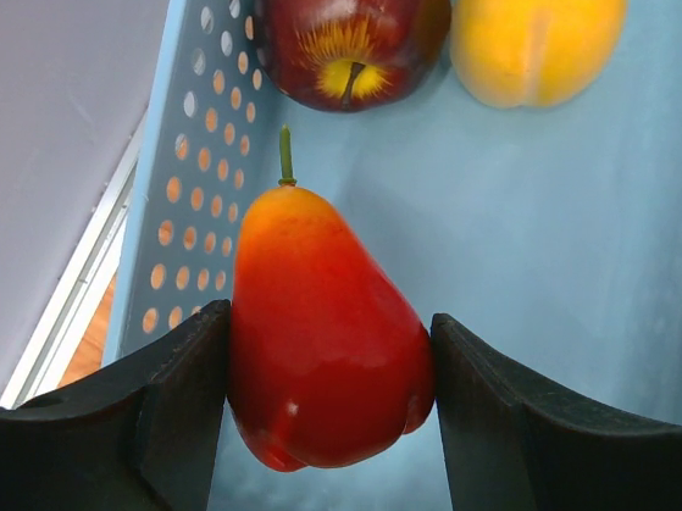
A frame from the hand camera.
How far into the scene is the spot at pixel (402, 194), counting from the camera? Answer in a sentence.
I'd estimate 215 mm.
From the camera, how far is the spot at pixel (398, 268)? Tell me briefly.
Approximately 214 mm.
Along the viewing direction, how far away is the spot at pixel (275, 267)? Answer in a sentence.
The camera is 126 mm from the spot at pixel (275, 267).
